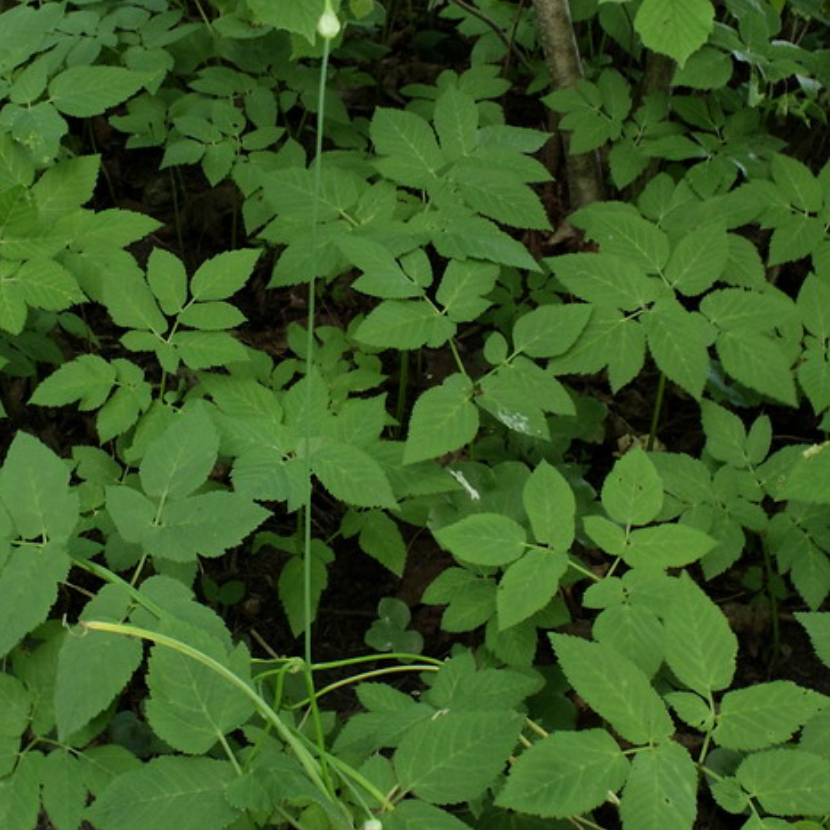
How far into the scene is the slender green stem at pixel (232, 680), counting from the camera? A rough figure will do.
From where the picture was taken, the slender green stem at pixel (232, 680) is about 28 in away.
